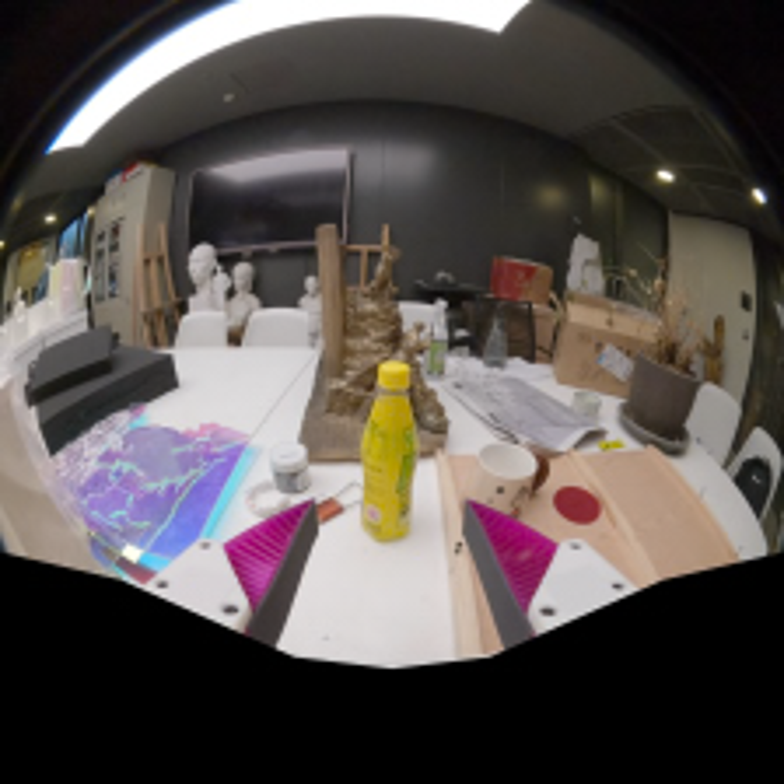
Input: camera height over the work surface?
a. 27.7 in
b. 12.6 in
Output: b. 12.6 in
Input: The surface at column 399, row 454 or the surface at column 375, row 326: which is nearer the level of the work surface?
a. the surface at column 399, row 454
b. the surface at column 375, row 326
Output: a. the surface at column 399, row 454
